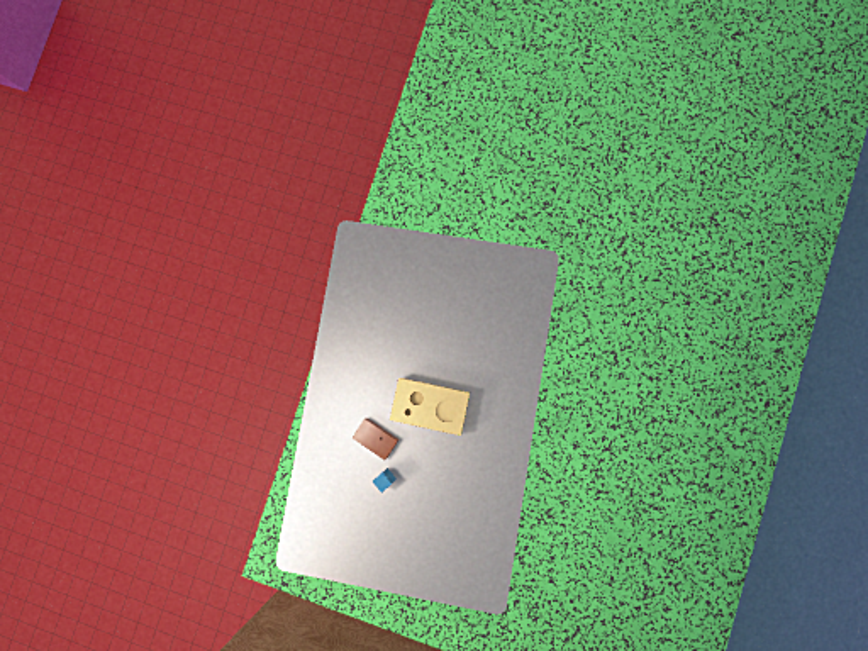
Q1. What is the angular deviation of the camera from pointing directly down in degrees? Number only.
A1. 7

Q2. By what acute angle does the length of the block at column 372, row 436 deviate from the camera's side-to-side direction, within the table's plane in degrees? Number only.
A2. 33

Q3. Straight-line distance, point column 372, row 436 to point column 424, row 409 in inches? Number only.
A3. 4.0

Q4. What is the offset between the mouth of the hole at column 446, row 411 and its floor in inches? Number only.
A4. 0.3

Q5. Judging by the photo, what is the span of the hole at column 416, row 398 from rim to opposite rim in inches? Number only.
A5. 0.9

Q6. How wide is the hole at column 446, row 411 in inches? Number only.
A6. 1.3

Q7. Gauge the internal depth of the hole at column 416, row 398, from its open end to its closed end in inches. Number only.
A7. 0.7

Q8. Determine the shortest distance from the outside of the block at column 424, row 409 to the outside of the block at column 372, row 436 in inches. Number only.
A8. 0.9

